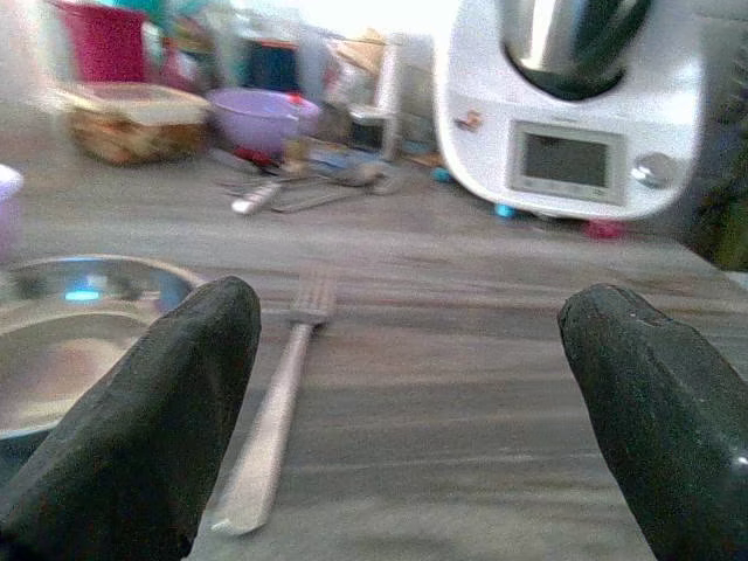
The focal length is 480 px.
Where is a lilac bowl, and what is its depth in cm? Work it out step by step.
Location: (255, 119)
Edge pixels: (213, 111), (314, 131)
Apparent size = sqrt((314 - 213)**2 + (131 - 111)**2) = 103 px
Actual size ~ 12.1 cm
Distance = focal length * actual size / apparent size = 480 * 12.1 / 103 = 56.4 cm
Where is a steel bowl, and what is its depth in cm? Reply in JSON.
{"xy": [74, 312], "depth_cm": 24.5}
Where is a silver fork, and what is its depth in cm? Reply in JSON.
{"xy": [246, 503], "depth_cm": 17.1}
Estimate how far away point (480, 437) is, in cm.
21.4
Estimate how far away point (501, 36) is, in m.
0.550
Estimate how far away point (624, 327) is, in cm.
7.9
